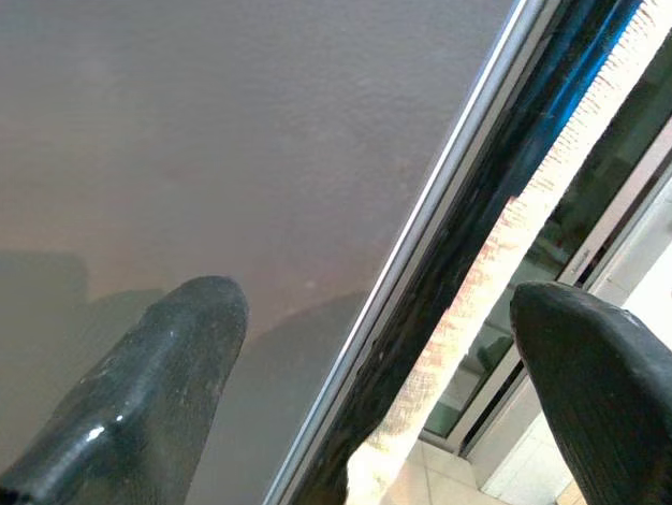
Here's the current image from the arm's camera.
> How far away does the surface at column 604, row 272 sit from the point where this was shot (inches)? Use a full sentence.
From the viewpoint of this photo, the surface at column 604, row 272 is 46.1in away.
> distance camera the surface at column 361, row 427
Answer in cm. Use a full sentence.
The range from the camera to the surface at column 361, row 427 is 15.4cm.
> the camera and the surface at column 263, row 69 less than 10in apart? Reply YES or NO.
YES
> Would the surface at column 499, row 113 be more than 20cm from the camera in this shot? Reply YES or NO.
NO
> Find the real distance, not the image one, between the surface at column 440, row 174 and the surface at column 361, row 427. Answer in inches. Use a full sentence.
The 3D distance between the surface at column 440, row 174 and the surface at column 361, row 427 comes to 3.6in.
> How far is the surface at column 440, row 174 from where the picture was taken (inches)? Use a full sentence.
The distance between the lens and the surface at column 440, row 174 is 4.9in.
